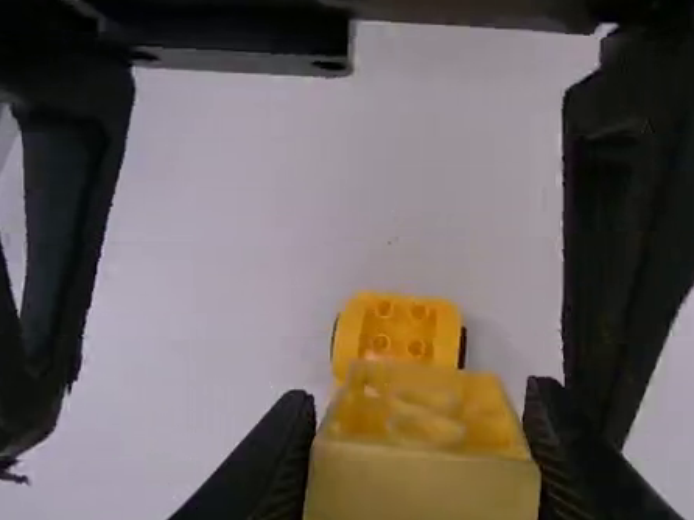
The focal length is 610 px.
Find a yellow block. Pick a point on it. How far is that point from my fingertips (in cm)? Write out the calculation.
Where the fingertips would meet: at (426, 418), depth ~ 9.5 cm
Yellow block: at (422, 466), depth ~ 8.2 cm
Forward = object depth - fingertip depth = 8.2 - 9.5 = -1.3 cm
Right of the fingertips ~ -0.1 cm
Down from the fingertips ~ 0.2 cm
Total distance = sqrt(forward**2 + right**2 + down**2) = sqrt((-1.3)**2 + (-0.1)**2 + 0.2**2) = 1.3 cm
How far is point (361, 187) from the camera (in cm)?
32.9
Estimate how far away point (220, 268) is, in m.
0.31
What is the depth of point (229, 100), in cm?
35.2
